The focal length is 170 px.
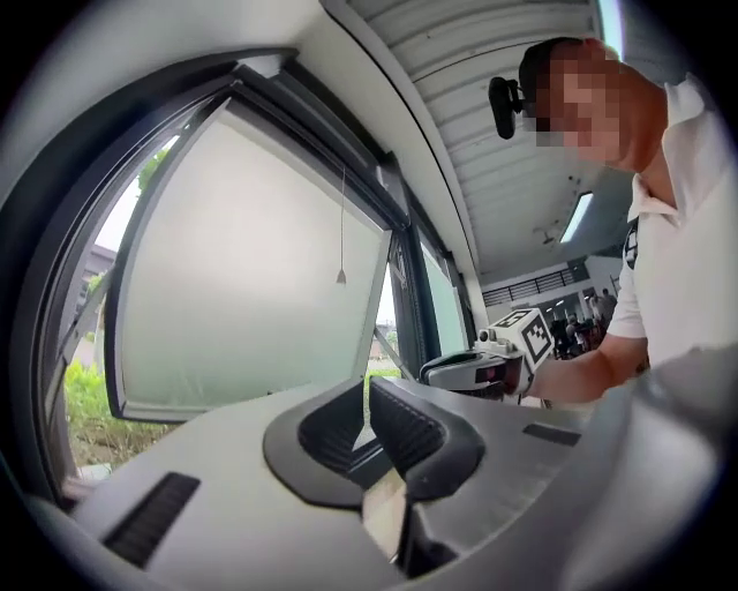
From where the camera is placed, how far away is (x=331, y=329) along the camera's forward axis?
619 mm

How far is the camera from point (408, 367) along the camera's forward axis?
622 millimetres

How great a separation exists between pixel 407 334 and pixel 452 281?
6.167 ft

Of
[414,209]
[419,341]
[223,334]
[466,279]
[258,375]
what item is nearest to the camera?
[223,334]

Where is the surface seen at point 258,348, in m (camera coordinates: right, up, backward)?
(-0.296, -0.150, -0.421)

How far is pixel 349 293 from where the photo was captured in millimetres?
683

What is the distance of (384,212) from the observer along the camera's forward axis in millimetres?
682

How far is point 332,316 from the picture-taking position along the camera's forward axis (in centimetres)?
62.1

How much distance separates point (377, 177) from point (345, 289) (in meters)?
0.861

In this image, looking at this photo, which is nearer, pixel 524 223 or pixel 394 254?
pixel 394 254

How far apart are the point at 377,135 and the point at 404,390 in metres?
1.426

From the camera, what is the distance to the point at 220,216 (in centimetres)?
32.7

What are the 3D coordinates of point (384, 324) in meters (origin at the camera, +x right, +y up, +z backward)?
(0.074, -0.138, -0.749)

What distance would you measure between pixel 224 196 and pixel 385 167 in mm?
1074

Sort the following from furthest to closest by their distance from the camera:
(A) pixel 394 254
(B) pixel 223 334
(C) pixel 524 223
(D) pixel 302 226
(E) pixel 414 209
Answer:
(C) pixel 524 223 → (E) pixel 414 209 → (A) pixel 394 254 → (D) pixel 302 226 → (B) pixel 223 334

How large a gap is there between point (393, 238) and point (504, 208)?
7.339 feet

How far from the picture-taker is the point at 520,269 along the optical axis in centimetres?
338.4

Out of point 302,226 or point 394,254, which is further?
point 394,254

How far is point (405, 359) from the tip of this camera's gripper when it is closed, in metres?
0.588

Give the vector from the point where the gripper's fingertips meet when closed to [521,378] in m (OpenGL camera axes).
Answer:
(0.186, -0.054, -0.054)

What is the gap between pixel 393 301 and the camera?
29.63 inches

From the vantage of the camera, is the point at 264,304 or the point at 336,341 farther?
the point at 336,341

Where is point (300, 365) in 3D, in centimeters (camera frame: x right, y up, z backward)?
(-21.7, -23.4, -52.0)

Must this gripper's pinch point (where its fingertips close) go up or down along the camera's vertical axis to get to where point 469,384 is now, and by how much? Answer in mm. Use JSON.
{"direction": "down", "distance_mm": 61}

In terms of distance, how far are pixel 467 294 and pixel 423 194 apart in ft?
7.245

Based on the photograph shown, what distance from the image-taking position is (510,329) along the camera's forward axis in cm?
19.7

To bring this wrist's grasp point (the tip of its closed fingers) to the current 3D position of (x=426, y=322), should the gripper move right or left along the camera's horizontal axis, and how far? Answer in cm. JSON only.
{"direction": "right", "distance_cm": 21.3}
